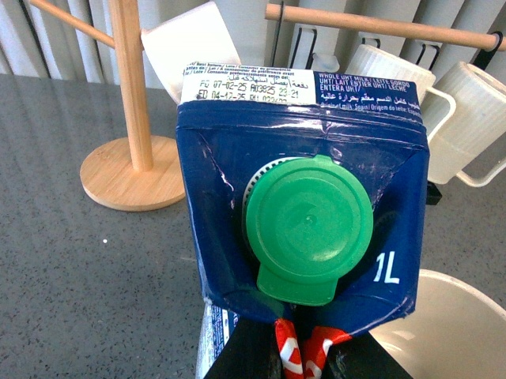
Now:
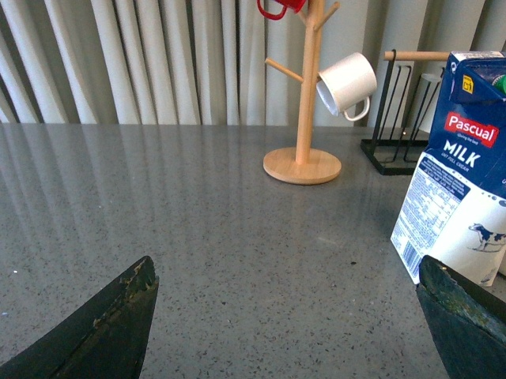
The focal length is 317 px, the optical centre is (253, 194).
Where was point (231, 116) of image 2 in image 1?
[89, 68]
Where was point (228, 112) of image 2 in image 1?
[85, 62]
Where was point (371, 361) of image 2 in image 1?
out of view
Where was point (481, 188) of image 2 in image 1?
out of view
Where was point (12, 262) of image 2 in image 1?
out of view
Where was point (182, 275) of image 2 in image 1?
out of view
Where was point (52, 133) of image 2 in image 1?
out of view
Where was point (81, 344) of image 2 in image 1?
on the gripper
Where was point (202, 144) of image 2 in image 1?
[25, 114]
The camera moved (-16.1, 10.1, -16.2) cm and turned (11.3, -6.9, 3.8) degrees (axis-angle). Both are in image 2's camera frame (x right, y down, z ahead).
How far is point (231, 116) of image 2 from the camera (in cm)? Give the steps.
Same point in image 1: (89, 68)
Lens distortion: small
Corrected for the turn = (89, 68) rotated by (-11.3, 6.9, -3.8) degrees = (137, 149)
Parallax in x = 137 - 231 = -94 px
Pixels from centre = 137 - 253 = -116 px
Depth = (focal length · move right - pixels from centre · move ahead) / parallax = (317 · (-16.1) - (-116) · (-16.2)) / (-94) = (-5103.7 - 1879.2) / (-94) = -6982.9 / (-94) = 74.3 cm
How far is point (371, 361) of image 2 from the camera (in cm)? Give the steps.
Same point in image 1: out of view, so can't triangulate
Depth by eye ≈ 23.3 cm
